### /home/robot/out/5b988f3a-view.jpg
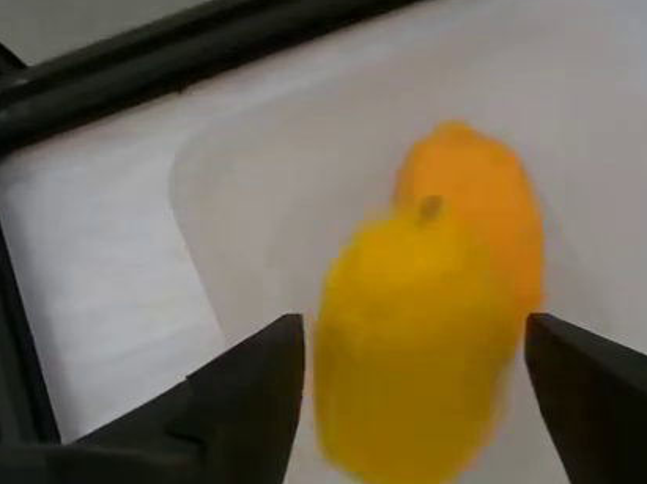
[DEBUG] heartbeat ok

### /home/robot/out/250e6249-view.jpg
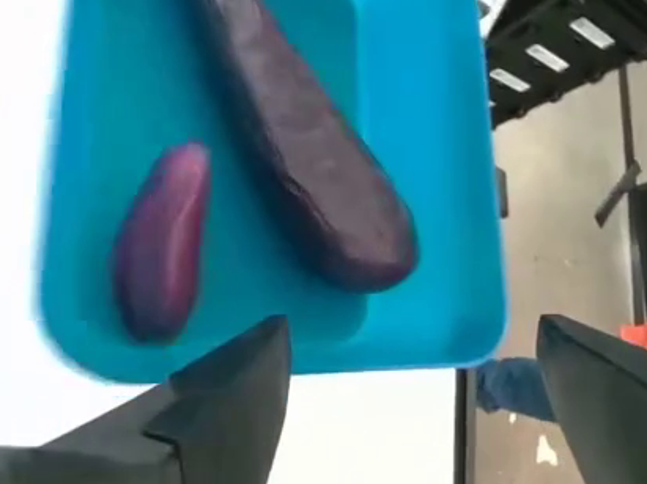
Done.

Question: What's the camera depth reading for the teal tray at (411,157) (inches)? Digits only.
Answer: 8.0

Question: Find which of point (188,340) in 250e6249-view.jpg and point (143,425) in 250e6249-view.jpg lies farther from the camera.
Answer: point (188,340) in 250e6249-view.jpg

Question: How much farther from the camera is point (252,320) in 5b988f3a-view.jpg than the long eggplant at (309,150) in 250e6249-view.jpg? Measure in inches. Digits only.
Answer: 1.1

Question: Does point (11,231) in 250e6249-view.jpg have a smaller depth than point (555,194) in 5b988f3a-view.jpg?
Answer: yes

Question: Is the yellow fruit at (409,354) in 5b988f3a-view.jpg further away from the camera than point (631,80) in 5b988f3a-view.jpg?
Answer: no

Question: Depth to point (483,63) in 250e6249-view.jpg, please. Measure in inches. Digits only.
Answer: 7.3

